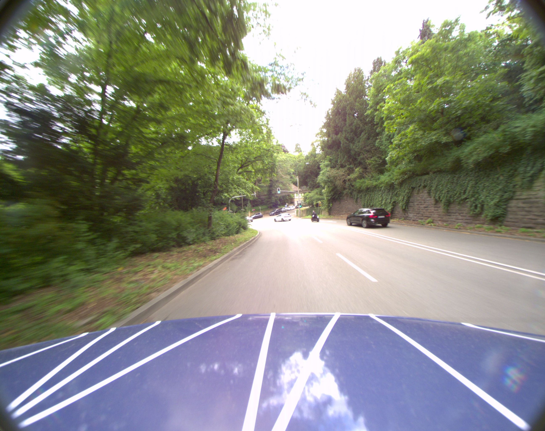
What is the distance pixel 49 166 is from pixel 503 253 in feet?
46.6

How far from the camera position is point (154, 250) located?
7.70 m

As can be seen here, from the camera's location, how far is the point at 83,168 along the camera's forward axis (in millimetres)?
4829

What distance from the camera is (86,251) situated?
5078mm

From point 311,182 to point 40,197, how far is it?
140ft

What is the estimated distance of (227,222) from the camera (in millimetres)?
14093

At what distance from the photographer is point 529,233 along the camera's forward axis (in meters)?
8.43

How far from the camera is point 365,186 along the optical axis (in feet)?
73.8

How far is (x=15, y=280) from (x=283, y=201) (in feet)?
233

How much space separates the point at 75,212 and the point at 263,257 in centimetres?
614

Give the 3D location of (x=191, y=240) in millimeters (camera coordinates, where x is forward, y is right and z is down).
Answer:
(8786, -3791, 1044)

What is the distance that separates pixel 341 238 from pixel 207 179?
37.3 ft

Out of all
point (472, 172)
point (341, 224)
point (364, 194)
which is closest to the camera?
point (472, 172)

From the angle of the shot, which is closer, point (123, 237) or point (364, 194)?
point (123, 237)

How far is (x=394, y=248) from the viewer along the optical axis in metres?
8.49

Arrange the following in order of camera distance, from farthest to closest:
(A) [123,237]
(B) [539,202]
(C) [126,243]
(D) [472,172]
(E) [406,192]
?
(E) [406,192] > (D) [472,172] > (B) [539,202] > (A) [123,237] > (C) [126,243]

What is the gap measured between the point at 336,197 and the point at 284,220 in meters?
10.2

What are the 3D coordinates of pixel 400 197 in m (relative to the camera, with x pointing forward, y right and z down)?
(17.86, 11.86, -1.84)

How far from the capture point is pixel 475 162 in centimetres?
972

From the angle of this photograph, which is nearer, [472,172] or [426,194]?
[472,172]

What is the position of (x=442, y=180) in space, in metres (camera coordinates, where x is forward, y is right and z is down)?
(13.02, 11.50, -2.51)

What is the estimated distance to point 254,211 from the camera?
205 ft
